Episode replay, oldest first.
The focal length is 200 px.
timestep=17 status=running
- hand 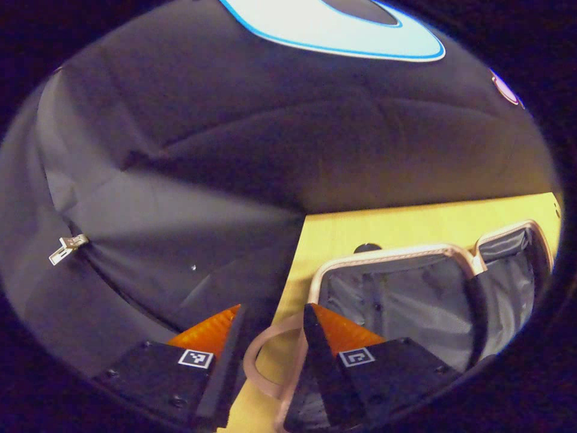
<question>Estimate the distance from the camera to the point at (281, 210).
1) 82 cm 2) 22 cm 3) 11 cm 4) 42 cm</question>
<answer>4) 42 cm</answer>
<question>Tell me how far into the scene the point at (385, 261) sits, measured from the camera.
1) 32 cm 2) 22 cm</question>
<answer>2) 22 cm</answer>
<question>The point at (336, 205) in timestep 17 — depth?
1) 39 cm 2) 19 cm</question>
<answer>1) 39 cm</answer>
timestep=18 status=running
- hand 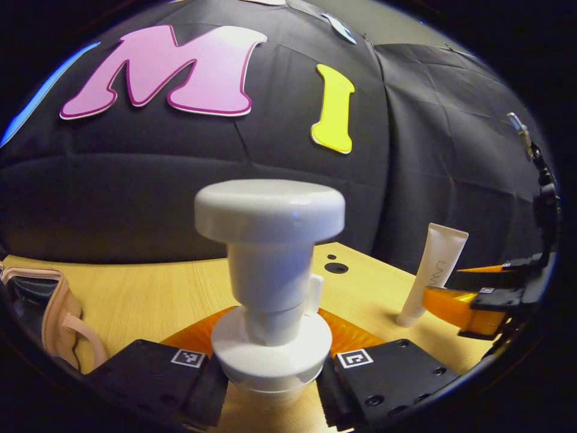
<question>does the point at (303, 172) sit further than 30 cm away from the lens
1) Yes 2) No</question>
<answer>1) Yes</answer>
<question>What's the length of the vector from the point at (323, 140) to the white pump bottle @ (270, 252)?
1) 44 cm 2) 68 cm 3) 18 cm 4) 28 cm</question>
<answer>1) 44 cm</answer>
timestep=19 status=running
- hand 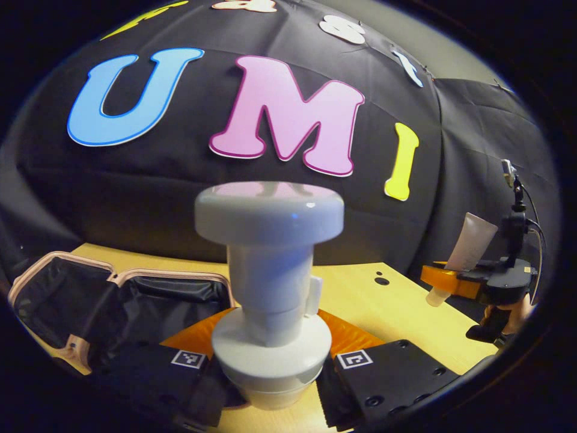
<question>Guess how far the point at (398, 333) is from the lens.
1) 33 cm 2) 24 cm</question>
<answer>1) 33 cm</answer>
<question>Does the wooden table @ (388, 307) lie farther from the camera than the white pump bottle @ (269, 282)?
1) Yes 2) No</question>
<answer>1) Yes</answer>
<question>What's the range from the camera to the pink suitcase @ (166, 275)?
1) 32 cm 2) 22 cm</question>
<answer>1) 32 cm</answer>
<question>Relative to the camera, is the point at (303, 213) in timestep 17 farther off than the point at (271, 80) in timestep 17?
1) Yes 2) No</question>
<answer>1) Yes</answer>
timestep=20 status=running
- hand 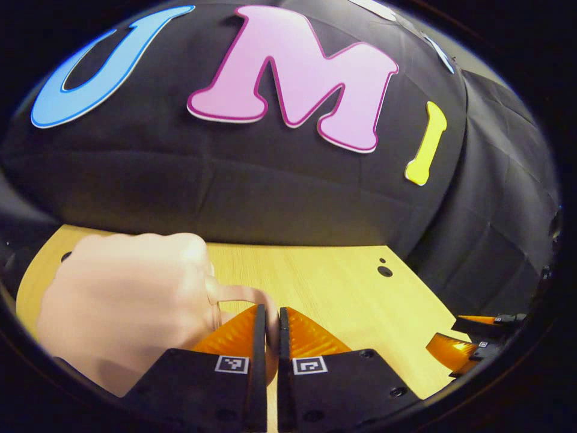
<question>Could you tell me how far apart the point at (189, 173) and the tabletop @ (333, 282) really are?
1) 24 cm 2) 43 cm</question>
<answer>2) 43 cm</answer>
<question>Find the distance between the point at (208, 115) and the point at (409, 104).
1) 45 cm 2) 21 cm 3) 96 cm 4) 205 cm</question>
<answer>1) 45 cm</answer>
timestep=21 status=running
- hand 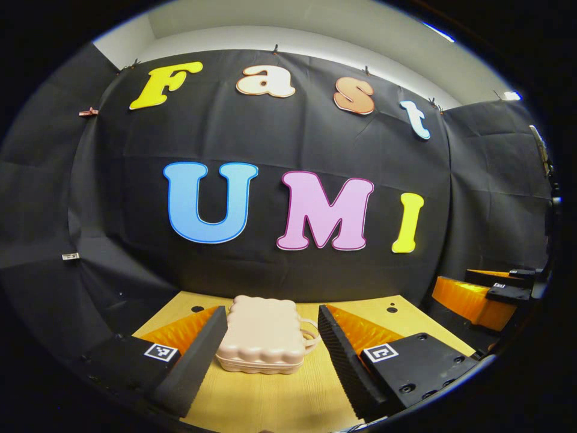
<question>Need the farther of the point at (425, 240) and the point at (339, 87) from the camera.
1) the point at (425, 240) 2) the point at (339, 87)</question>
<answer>1) the point at (425, 240)</answer>
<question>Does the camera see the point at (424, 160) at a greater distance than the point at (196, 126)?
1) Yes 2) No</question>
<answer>1) Yes</answer>
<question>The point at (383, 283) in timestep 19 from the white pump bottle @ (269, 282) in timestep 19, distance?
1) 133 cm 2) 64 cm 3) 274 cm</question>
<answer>2) 64 cm</answer>
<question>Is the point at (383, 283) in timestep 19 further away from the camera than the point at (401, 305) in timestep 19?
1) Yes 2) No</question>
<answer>1) Yes</answer>
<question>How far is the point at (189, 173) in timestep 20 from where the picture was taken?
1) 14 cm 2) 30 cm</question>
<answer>2) 30 cm</answer>
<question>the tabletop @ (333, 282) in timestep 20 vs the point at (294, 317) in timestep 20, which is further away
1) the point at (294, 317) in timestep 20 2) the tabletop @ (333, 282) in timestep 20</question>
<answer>2) the tabletop @ (333, 282) in timestep 20</answer>
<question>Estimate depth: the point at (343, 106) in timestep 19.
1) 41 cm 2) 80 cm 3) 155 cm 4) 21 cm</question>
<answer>1) 41 cm</answer>
